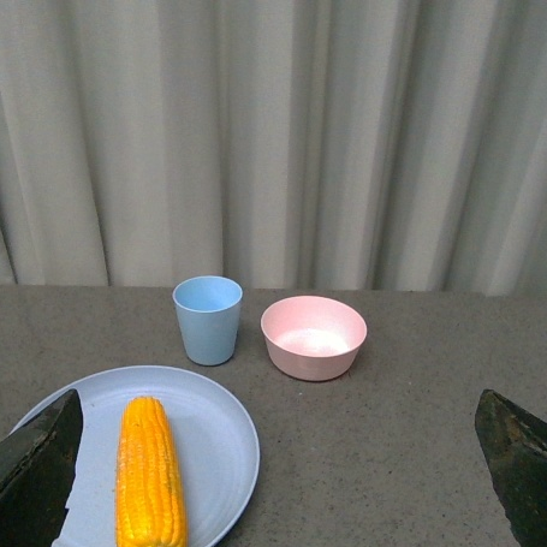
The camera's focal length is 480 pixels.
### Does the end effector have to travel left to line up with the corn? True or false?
true

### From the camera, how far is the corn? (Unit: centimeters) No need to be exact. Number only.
36

